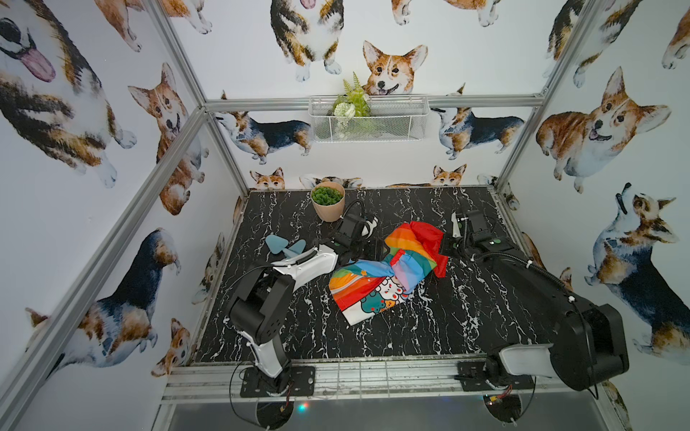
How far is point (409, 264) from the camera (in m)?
0.933
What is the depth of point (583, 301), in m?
0.457
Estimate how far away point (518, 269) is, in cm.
54.3
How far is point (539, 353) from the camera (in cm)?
52.9
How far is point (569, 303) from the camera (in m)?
0.458
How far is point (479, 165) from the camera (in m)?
1.196
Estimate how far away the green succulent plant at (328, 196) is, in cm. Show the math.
Edges: (312, 196), (343, 196)
Physical size ≈ 12.3 cm
Apparent size = 343 - 312 = 31 px
Focal length ≈ 270 px
Depth = focal length · physical size / apparent size = 270 · 12.3 / 31 = 107.1 cm
